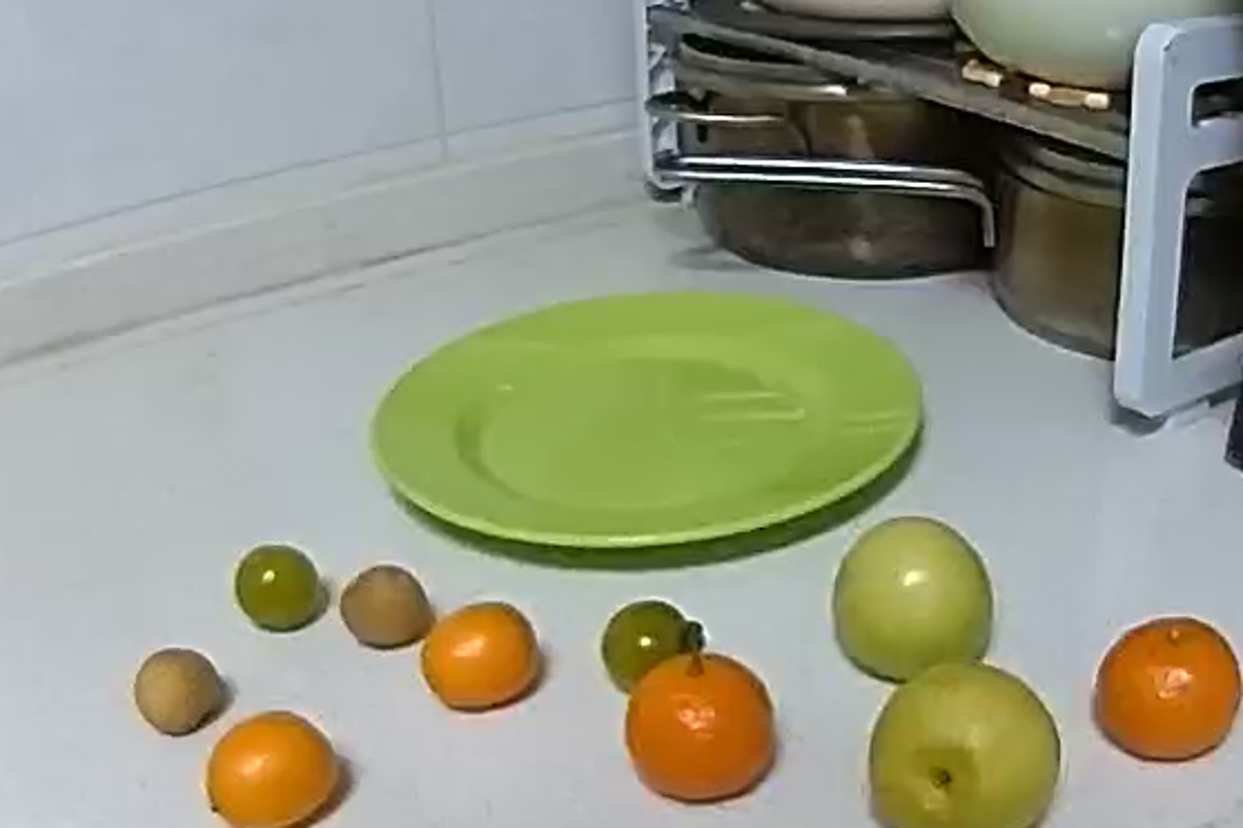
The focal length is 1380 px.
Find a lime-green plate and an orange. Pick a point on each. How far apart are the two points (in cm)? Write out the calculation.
Lime-green plate: pixel (620, 419), depth ≈ 57.4 cm
Orange: pixel (1166, 691), depth ≈ 36.9 cm
Gap across the image ≈ 19.2 cm
Depth gap = 57.4 - 36.9 = 20.5 cm
Straight-line distance = √(gap across the image² + depth gap²) = √(19.2² + 20.5²) = 28.1 cm
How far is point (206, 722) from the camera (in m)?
0.409
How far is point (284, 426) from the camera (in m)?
0.592
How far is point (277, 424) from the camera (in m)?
0.592
